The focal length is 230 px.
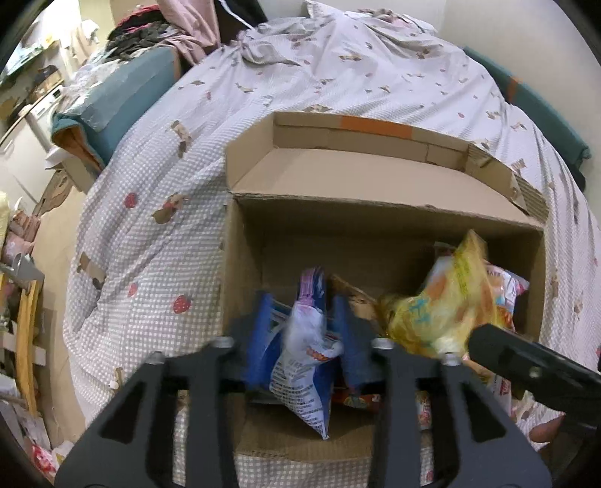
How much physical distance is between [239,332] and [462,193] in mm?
201

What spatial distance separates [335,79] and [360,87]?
0.09 m

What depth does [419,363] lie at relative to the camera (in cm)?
7.0

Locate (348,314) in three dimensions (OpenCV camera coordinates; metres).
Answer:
(0.021, 0.033, 0.099)

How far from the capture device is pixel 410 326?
141 mm

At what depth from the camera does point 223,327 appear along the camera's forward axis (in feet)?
0.39

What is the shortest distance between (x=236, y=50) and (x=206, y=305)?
0.87m

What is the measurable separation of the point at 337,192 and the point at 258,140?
11.0cm

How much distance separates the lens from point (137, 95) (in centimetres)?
30.0

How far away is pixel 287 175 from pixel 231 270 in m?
0.08

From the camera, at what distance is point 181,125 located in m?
0.33

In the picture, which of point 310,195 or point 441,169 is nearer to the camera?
point 310,195

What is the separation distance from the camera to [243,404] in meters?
0.15

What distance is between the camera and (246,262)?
0.536 ft

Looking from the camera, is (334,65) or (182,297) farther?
(334,65)

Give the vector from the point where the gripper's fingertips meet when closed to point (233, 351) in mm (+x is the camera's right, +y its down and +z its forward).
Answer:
(-25, 6, -55)

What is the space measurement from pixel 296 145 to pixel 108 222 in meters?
0.29

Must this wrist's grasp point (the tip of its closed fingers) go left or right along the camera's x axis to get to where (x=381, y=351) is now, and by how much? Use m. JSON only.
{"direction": "right", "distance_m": 0.029}

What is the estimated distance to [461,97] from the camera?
482 mm

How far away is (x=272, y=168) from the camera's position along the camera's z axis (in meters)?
0.18

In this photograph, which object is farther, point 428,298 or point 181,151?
point 181,151

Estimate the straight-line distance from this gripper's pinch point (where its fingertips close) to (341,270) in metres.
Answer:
0.10

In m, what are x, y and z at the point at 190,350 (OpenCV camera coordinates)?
(-0.122, 0.121, 0.212)

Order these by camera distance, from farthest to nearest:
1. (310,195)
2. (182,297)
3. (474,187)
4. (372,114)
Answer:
1. (372,114)
2. (182,297)
3. (474,187)
4. (310,195)

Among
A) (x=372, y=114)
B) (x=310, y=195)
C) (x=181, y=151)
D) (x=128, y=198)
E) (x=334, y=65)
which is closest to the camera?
(x=310, y=195)

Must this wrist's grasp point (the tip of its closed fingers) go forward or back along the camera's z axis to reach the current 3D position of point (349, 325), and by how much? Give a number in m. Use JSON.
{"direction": "back", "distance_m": 0.039}

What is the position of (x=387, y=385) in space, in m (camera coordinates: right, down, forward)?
(0.027, 0.045, 0.059)
